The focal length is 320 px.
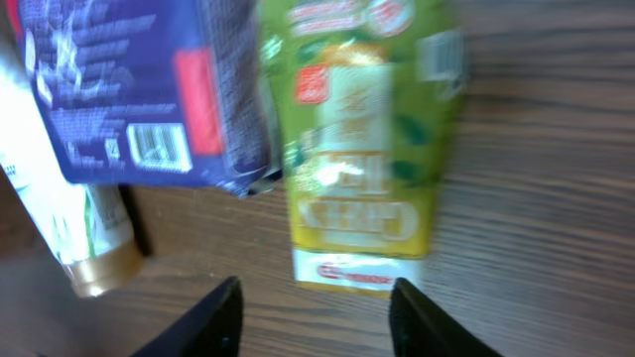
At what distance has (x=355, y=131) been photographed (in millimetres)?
114

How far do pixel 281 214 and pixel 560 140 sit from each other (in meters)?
0.137

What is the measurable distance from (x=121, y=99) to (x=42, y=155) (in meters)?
0.108

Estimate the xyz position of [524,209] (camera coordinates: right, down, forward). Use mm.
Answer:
(90, 14, 138)

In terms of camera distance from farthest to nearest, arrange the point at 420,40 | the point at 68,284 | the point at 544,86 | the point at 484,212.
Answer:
1. the point at 68,284
2. the point at 484,212
3. the point at 544,86
4. the point at 420,40

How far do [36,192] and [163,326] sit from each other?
149 millimetres

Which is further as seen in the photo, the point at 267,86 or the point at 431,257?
the point at 431,257

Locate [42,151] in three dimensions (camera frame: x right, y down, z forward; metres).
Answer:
(-0.164, -0.016, 0.192)

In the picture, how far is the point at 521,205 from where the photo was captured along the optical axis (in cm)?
13.8

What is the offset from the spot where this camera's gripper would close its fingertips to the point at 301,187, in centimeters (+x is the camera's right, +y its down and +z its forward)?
(-0.5, -3.1, 3.3)

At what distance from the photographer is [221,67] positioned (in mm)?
113

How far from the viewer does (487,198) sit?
5.59 inches

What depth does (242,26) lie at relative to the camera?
0.388 feet

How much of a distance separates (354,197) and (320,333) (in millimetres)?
127

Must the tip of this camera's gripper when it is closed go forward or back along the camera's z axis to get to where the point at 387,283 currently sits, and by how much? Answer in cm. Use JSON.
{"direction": "forward", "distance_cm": 3.1}

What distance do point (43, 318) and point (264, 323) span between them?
13.04 inches

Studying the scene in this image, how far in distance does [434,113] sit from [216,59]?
0.077 meters

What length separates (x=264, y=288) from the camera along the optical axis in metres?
0.213

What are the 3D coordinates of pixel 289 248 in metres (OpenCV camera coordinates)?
(-0.015, 0.043, 0.194)

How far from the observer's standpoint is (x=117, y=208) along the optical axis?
0.731 feet

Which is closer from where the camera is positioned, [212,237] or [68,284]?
[212,237]

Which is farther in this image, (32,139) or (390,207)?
(32,139)

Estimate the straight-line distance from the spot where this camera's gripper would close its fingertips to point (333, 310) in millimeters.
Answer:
112

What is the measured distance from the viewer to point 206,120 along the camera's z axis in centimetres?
11.7

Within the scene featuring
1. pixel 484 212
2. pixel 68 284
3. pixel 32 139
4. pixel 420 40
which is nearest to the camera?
pixel 420 40

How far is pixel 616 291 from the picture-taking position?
133 mm

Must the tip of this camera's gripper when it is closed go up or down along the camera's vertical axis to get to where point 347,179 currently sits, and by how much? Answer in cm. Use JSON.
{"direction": "up", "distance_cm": 3.4}
